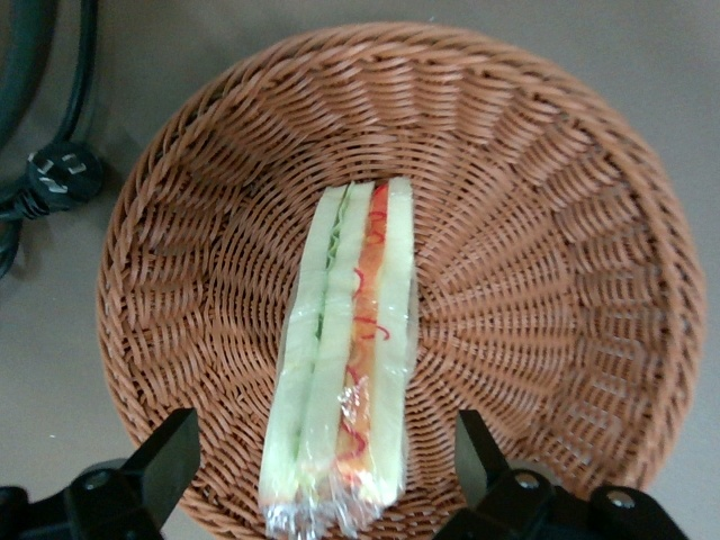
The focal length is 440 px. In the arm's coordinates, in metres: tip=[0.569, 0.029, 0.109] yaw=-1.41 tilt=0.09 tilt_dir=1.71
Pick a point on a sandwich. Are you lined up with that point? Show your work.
Sandwich: pixel (342, 349)
Going straight down, the gripper lands at: (330, 415)
Error right in the image ~ 0.004 m
Error up in the image ~ 0.024 m
Image right, in the arm's axes = (cos(yaw), sin(yaw)) = (cos(-1.41), sin(-1.41)) = (0.160, -0.987)
Image up, in the arm's axes = (-sin(yaw), cos(yaw)) = (0.987, 0.160)
Move = error right * image right + error up * image up = 0.004 * (0.160, -0.987) + 0.024 * (0.987, 0.160) = (0.024, 0.000) m
New position = tip + move = (0.569, 0.029) + (0.024, 0.000) = (0.593, 0.029) m
Distance to move = sqrt(0.024**2 + 0.000**2) = 0.024 m
Lined up (within 0.02 m)? 0.024 >= 0.02, so no
